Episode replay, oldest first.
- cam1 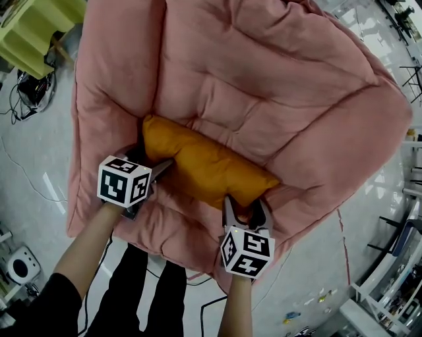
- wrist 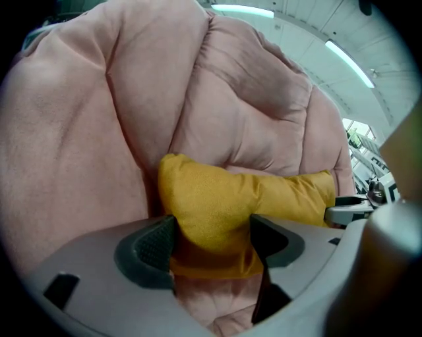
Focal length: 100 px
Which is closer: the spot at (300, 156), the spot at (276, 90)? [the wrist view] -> The spot at (276, 90) is nearer the lens.
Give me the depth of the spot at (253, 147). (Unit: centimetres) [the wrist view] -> Looks like 20.4 cm.
